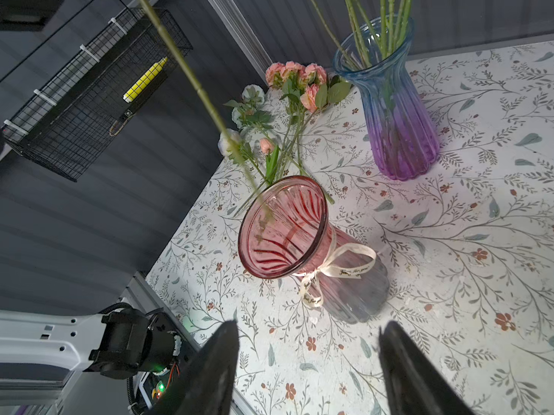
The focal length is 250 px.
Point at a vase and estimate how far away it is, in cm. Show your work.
Location: (402, 134)
Edges: (370, 30), (401, 180)
Size in the image = √((401 - 370)² + (180 - 30)²) = 153 px
Actual size ≈ 21.2 cm
Distance = focal length × actual size / size in the image = 250 × 21.2 / 153 = 34.6 cm
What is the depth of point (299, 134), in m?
0.655
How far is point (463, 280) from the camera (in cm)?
32.7
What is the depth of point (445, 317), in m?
0.316
